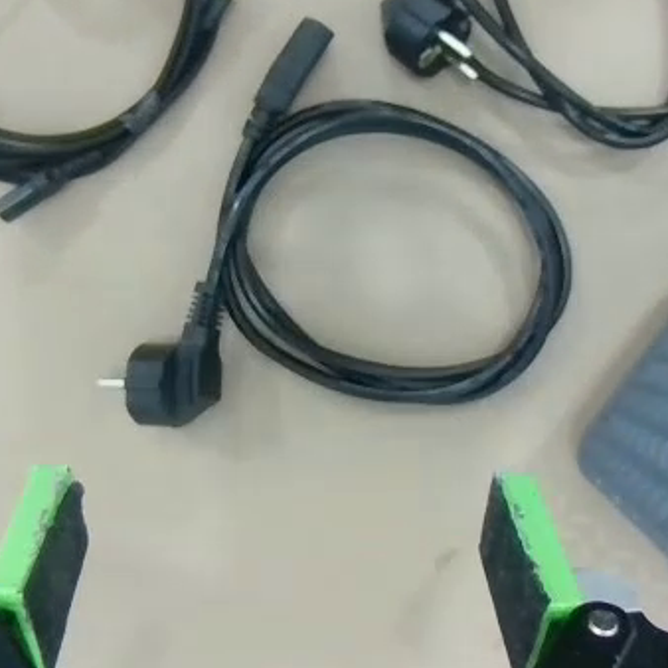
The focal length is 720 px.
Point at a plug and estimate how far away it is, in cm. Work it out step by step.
Pixel: (172, 382)
Endpoints: (132, 416), (219, 332)
Apparent size = √((219 - 132)² + (416 - 332)²) = 121 px
Physical size ≈ 5.3 cm
Distance = focal length · physical size / apparent size = 720 · 5.3 / 121 = 31.5 cm
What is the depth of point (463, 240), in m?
0.335
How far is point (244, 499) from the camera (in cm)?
33.3
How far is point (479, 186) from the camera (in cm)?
33.5
